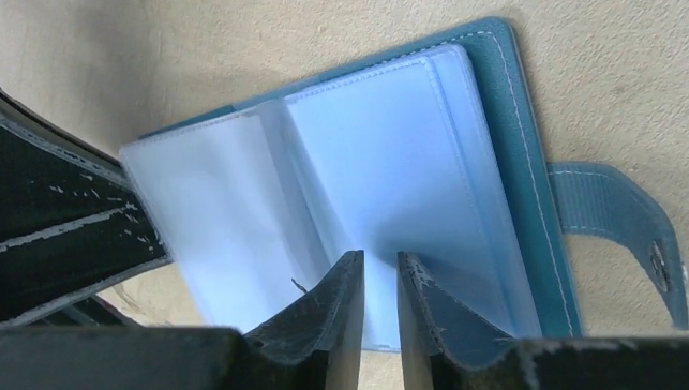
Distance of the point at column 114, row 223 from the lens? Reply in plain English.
The point at column 114, row 223 sits about 16.0 cm away.
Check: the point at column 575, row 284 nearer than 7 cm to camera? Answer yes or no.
no
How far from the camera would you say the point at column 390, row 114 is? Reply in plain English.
The point at column 390, row 114 sits about 12.9 cm away.
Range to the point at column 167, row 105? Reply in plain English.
The depth is 18.9 cm.
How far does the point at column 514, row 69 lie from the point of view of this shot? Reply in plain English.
It's about 11.2 cm away.
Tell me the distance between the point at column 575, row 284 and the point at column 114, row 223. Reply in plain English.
I get 14.7 cm.
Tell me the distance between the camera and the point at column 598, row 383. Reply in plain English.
I'd estimate 3.0 cm.
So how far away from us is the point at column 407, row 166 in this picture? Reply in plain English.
It's roughly 13.3 cm from the lens.
